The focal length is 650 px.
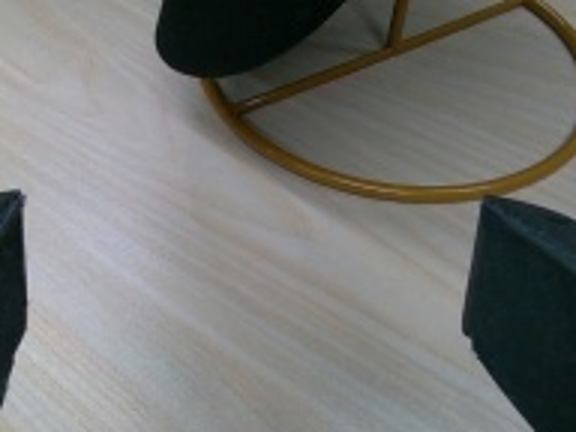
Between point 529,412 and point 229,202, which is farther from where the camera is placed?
point 229,202

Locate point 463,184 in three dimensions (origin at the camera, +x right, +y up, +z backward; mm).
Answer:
(59, 11, -236)

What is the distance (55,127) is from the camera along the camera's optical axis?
236mm

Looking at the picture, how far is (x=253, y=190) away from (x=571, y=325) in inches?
5.94

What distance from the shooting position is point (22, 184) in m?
0.22

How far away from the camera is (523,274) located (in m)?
0.09

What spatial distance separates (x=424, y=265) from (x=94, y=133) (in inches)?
4.91

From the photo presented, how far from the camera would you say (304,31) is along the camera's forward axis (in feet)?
0.48

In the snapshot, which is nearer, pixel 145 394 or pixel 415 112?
pixel 145 394

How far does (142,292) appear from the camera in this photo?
7.72 inches

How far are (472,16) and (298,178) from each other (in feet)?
0.41

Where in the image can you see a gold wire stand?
(430, 94)

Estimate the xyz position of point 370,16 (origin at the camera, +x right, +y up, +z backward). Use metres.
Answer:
(0.035, 0.089, -0.294)

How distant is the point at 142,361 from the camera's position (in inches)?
7.18

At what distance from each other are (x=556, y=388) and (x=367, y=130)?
0.561 feet

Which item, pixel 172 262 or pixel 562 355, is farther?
pixel 172 262

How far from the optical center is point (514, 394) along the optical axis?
95 millimetres

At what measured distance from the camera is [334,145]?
243 millimetres
